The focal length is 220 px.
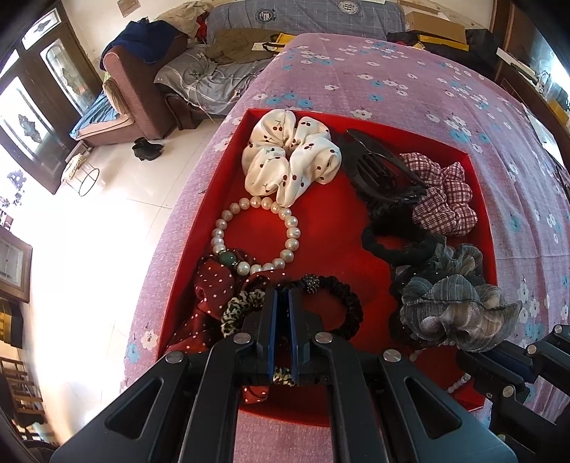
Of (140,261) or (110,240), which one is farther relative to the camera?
(110,240)

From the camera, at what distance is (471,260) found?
0.112 meters

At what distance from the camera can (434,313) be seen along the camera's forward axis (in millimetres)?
86

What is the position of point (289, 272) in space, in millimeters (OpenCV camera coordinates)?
(4, 24, 153)

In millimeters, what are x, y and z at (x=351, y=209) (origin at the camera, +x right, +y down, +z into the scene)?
(55, -23, 171)

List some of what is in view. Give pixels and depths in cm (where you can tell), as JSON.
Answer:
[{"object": "sofa", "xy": [135, 89], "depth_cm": 96.4}, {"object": "pearl bracelet", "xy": [257, 235]}, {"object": "leopard-print scrunchie", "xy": [242, 306], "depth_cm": 11.6}, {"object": "black beaded hair tie", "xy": [338, 303]}, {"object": "grey scrunchie", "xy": [459, 313], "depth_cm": 7.7}, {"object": "plaid scrunchie", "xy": [445, 192], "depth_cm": 15.0}]

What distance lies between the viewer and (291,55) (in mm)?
325

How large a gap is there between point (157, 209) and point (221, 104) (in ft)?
2.468

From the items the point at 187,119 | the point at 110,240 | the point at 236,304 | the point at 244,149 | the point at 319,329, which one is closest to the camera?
the point at 319,329

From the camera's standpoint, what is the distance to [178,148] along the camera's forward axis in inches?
54.87

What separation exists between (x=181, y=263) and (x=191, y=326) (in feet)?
0.134

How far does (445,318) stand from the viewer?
0.265ft

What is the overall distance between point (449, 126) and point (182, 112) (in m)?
1.677

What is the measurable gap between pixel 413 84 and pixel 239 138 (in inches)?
13.42

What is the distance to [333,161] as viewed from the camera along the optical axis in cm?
15.5

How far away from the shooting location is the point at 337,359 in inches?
2.58

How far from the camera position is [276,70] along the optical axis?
0.962 feet

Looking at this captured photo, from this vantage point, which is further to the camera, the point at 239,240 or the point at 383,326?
the point at 239,240
